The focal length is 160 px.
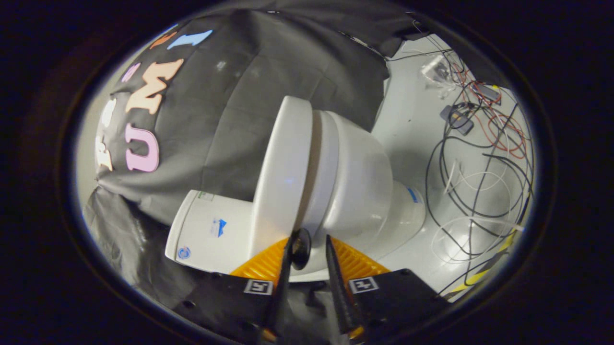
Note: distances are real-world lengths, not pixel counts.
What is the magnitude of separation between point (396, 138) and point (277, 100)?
1.699 ft

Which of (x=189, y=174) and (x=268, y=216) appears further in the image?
(x=189, y=174)

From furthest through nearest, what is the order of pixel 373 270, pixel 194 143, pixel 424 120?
pixel 194 143 > pixel 424 120 > pixel 373 270

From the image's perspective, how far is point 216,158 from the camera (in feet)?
2.033

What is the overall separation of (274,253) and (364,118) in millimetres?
767

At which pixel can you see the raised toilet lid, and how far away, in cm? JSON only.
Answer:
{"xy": [283, 167], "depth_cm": 13.4}

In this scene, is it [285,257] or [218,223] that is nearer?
[285,257]

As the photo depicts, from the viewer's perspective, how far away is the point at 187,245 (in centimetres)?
30.7

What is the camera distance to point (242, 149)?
0.636 m

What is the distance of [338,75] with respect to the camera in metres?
0.570

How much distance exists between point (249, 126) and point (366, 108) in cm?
55.6

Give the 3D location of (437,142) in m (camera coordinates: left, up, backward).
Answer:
(-0.398, 0.132, -0.360)

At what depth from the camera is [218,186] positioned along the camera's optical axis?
675 millimetres

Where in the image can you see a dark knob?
[301,248]

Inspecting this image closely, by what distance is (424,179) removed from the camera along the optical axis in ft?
1.279

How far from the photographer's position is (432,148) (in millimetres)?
378

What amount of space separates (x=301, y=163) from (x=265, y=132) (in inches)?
22.42

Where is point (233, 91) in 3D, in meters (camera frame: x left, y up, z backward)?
(0.327, 0.429, -0.511)

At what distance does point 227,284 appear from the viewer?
58 millimetres
